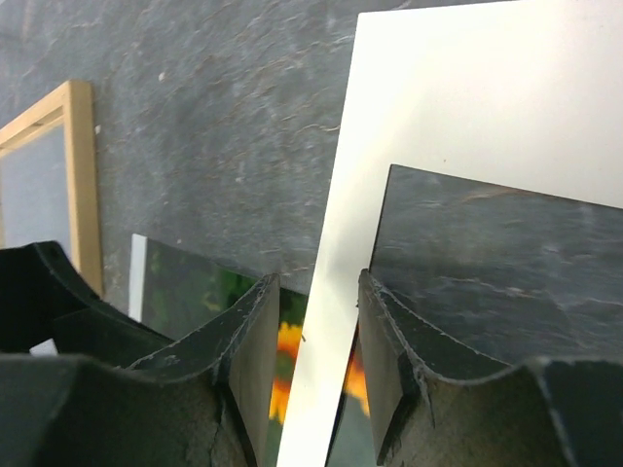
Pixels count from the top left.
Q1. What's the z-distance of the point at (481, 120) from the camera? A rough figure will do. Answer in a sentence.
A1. The point at (481, 120) has a depth from the camera of 12 cm.

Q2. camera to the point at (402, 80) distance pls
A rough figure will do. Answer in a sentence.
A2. Measured from the camera, the point at (402, 80) is 14 cm away.

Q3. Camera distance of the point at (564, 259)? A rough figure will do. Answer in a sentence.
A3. Relative to the camera, the point at (564, 259) sits at a depth of 11 cm.

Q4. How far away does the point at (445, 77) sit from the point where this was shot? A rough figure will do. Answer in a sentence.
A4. From the look of it, the point at (445, 77) is 13 cm from the camera.

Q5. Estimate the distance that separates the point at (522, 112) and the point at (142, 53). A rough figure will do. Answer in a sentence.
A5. The point at (522, 112) and the point at (142, 53) are 23 cm apart.

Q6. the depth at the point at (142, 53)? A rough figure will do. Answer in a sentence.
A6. Measured from the camera, the point at (142, 53) is 26 cm away.

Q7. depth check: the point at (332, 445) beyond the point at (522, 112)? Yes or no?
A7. Yes

